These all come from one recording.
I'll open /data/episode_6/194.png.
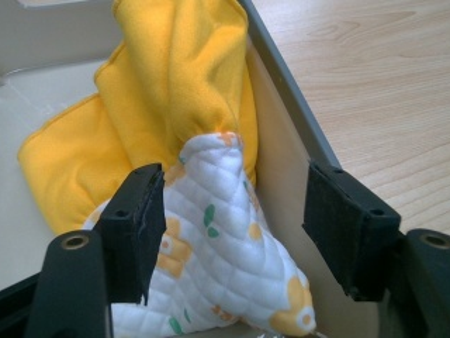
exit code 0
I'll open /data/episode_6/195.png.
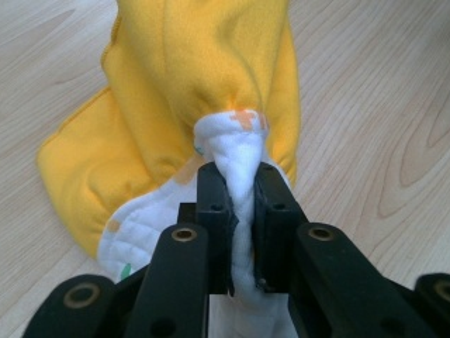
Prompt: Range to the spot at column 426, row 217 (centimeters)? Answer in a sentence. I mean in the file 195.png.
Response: Its depth is about 19.7 cm.

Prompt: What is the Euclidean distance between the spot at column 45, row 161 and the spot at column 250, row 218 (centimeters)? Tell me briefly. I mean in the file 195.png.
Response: About 13.5 cm, straight-line.

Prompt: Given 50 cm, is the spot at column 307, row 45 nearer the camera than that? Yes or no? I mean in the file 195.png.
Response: yes

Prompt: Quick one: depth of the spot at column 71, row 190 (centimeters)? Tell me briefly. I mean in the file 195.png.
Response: Approximately 15.2 cm.

